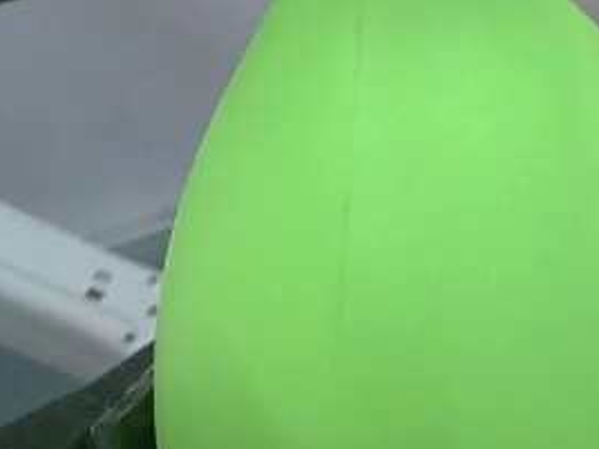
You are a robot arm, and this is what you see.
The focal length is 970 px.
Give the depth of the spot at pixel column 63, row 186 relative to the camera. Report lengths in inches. 32.7 in
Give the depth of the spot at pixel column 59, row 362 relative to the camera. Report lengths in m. 0.511 m
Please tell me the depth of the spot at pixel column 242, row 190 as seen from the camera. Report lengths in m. 0.085 m
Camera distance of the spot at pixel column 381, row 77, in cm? 7.9 cm
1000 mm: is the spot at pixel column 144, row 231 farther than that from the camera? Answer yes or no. no
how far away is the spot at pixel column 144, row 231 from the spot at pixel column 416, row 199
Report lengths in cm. 78.3 cm
